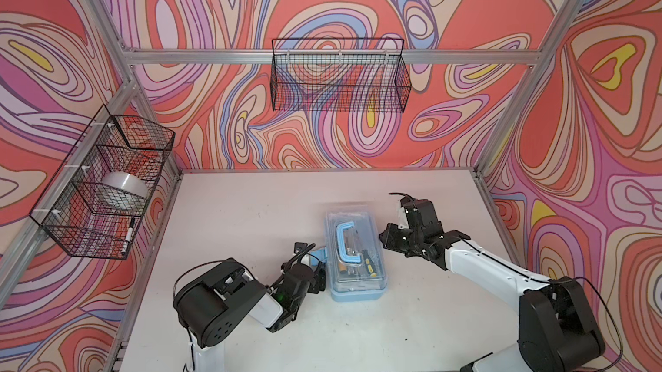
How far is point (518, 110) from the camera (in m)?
1.058
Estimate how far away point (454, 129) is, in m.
1.156
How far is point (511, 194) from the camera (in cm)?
109.2
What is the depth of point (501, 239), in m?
1.047
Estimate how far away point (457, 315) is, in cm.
88.2
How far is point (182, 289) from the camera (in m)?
0.512
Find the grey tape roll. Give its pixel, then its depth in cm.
(125, 190), 73.0 cm
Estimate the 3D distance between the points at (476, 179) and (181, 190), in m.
1.135
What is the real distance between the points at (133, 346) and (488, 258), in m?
0.871
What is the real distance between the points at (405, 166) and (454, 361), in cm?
72.2
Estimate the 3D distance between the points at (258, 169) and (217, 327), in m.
0.853
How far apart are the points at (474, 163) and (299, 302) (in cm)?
92.9
